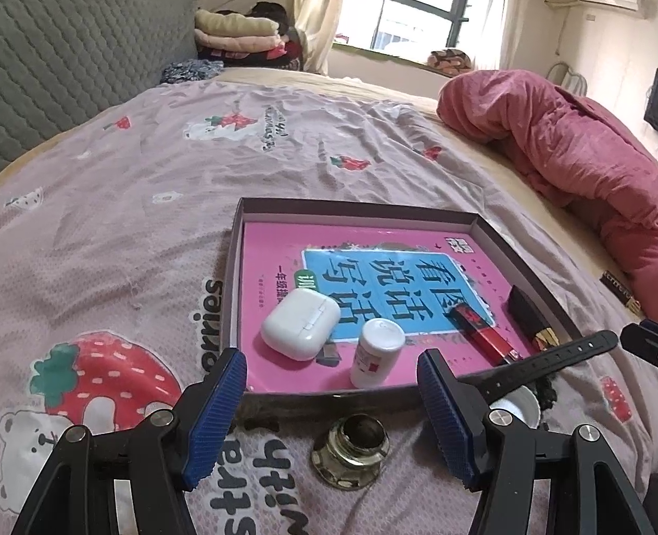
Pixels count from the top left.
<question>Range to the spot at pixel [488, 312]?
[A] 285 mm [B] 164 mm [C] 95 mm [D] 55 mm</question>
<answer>A</answer>
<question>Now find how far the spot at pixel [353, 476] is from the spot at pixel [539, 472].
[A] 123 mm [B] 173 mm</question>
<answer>A</answer>
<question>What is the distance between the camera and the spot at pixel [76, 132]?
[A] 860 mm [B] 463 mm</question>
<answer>B</answer>
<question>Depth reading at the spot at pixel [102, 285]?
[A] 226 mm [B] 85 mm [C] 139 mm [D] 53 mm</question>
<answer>A</answer>
